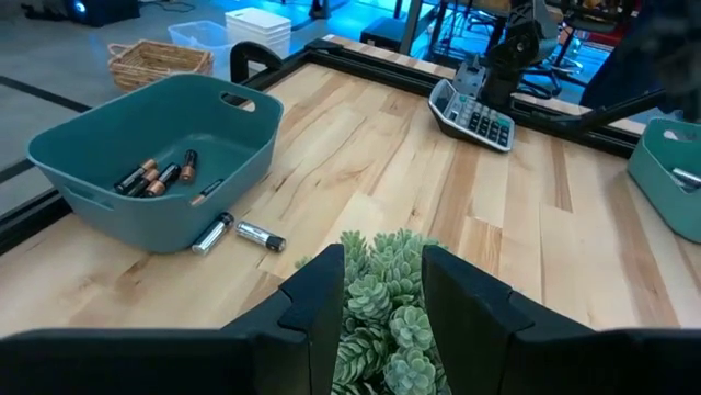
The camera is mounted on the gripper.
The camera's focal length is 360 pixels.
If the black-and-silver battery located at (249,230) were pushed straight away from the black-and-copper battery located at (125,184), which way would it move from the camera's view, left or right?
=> right
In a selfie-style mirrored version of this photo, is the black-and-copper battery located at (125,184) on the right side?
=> yes
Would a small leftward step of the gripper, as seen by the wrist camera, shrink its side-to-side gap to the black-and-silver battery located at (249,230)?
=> yes
